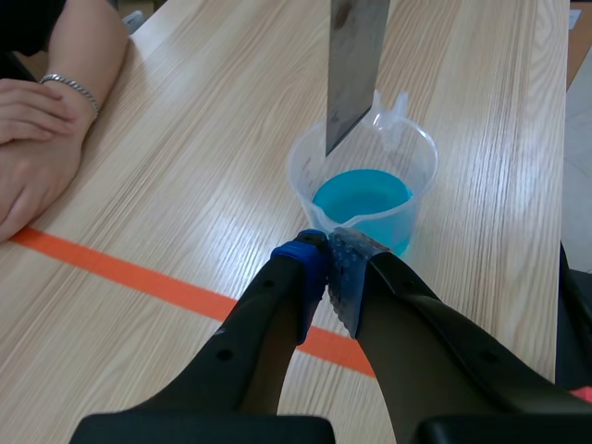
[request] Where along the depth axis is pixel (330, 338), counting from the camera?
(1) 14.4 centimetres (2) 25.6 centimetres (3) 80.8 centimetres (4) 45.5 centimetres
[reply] 2
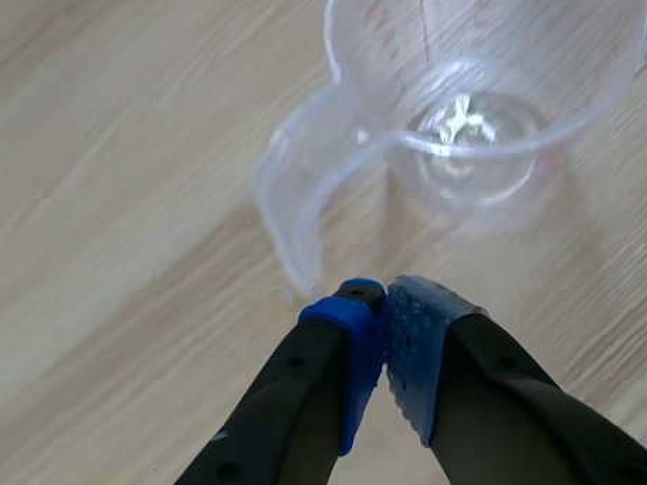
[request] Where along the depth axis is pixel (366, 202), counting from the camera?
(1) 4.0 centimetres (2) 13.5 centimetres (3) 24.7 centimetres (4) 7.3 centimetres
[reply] 3
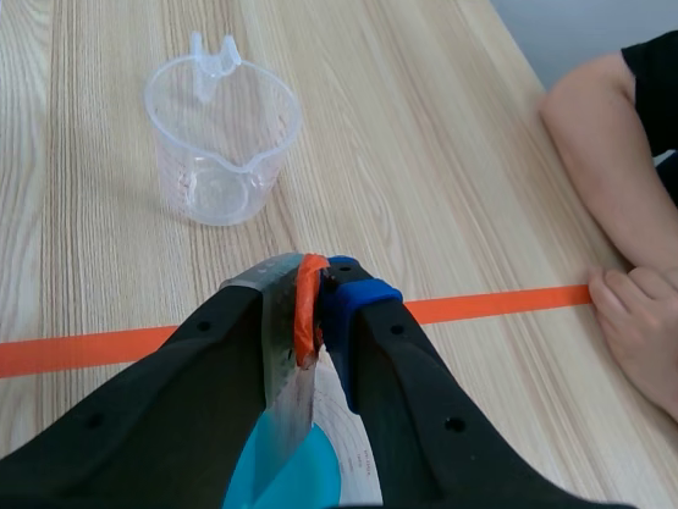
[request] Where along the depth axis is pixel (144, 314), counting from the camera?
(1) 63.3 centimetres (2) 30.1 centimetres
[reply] 2
